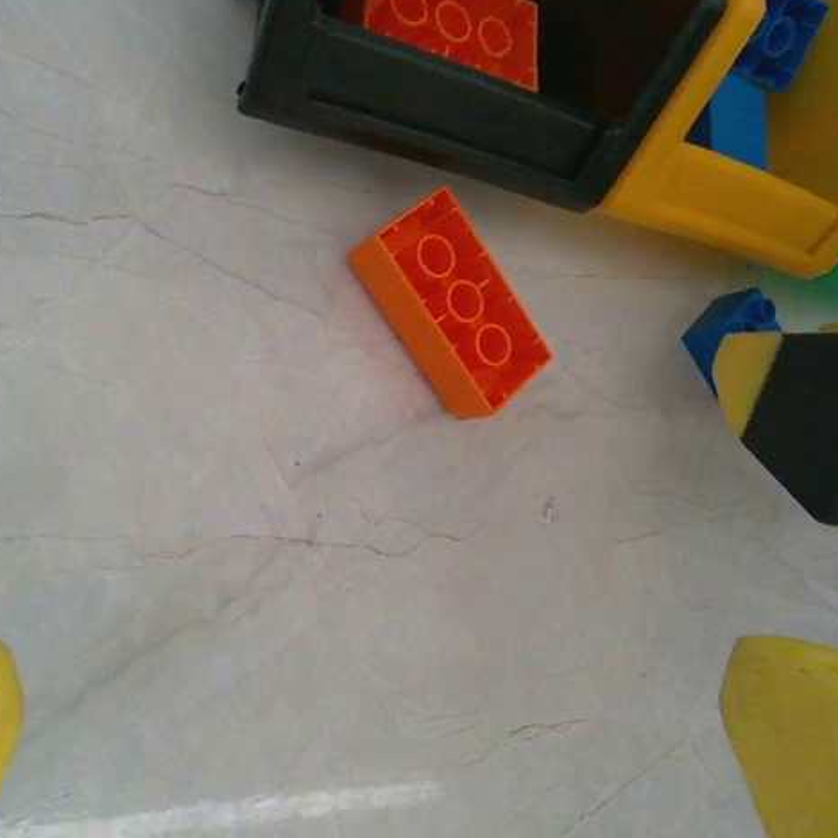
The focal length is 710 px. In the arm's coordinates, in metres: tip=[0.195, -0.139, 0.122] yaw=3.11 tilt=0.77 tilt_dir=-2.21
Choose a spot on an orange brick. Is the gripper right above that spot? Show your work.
Orange brick: at (468, 22)
Going straight down, the gripper lands at: (173, 601)
Offset right in the image: about 0.078 m
Offset up in the image: about 0.175 m
Image right, in the arm's axes = (cos(yaw), sin(yaw)) = (cos(3.11), sin(3.11)) = (-1.000, 0.032)
Image up, in the arm's axes = (-sin(yaw), cos(yaw)) = (-0.032, -1.000)
Move = offset right * image right + offset up * image up = 0.078 * (-1.000, 0.032) + 0.175 * (-0.032, -1.000) = (-0.084, -0.173) m
Target = tip + move = (0.195, -0.139) + (-0.084, -0.173) = (0.111, -0.312) m
Length of the move = sqrt((-0.084)^2 + (-0.173)^2) = 0.192 m
Lined up (within 0.02 m)? 0.192 >= 0.02, so no
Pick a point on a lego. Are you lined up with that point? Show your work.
Lego: at (428, 269)
Going straight down, the gripper lands at: (173, 601)
Offset right in the image: about 0.065 m
Offset up in the image: about 0.093 m
Image right, in the arm's axes = (cos(yaw), sin(yaw)) = (cos(3.11), sin(3.11)) = (-1.000, 0.032)
Image up, in the arm's axes = (-sin(yaw), cos(yaw)) = (-0.032, -1.000)
Move = offset right * image right + offset up * image up = 0.065 * (-1.000, 0.032) + 0.093 * (-0.032, -1.000) = (-0.068, -0.091) m
Target = tip + move = (0.195, -0.139) + (-0.068, -0.091) = (0.127, -0.230) m
Length of the move = sqrt((-0.068)^2 + (-0.091)^2) = 0.114 m
Lined up (within 0.02 m)? 0.114 >= 0.02, so no
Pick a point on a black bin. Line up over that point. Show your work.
Black bin: at (618, 40)
Going straight down, the gripper lands at: (173, 601)
Offset right in the image: about 0.115 m
Offset up in the image: about 0.165 m
Image right, in the arm's axes = (cos(yaw), sin(yaw)) = (cos(3.11), sin(3.11)) = (-1.000, 0.032)
Image up, in the arm's axes = (-sin(yaw), cos(yaw)) = (-0.032, -1.000)
Move = offset right * image right + offset up * image up = 0.115 * (-1.000, 0.032) + 0.165 * (-0.032, -1.000) = (-0.120, -0.161) m
Target = tip + move = (0.195, -0.139) + (-0.120, -0.161) = (0.075, -0.300) m
Length of the move = sqrt((-0.120)^2 + (-0.161)^2) = 0.201 m
Already lined up (within 0.02 m)? 0.201 >= 0.02, so no
